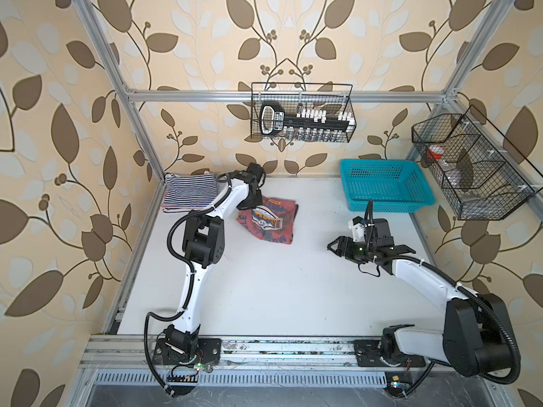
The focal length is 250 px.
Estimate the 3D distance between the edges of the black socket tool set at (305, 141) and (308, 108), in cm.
11.7
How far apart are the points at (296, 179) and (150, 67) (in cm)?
75.8
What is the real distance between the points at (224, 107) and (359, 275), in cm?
77.7
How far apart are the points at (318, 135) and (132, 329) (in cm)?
89.7
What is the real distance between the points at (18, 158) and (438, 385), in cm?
121.4
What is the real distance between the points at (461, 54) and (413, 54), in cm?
16.2
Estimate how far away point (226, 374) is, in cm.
72.2
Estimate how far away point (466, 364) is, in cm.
42.4
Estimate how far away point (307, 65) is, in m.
0.864
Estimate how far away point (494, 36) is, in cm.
76.4
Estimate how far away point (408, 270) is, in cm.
57.4
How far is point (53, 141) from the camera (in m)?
0.641
